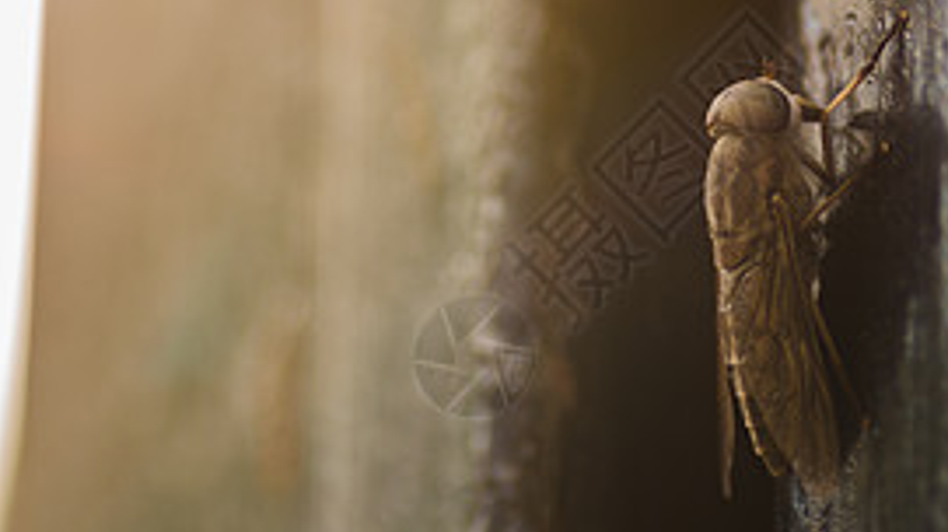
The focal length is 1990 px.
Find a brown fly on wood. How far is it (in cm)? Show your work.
Location: (774, 274)
Opposite edges: (771, 71), (778, 474)
Size in pixels = √((778 - 771)² + (474 - 71)²) = 403 px
Actual size ≈ 1.8 cm
Distance = focal length × actual size / size in pixels = 1990 × 1.8 / 403 = 8.9 cm
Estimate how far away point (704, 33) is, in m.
0.092
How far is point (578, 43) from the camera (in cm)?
9.1
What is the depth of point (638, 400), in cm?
9.1
